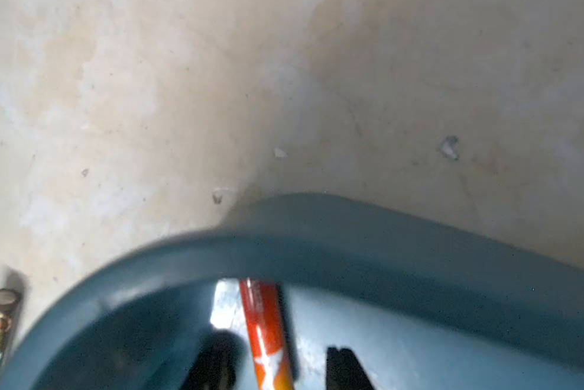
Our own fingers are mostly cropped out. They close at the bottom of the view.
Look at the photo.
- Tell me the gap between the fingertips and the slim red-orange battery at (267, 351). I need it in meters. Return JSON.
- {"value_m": 0.016}
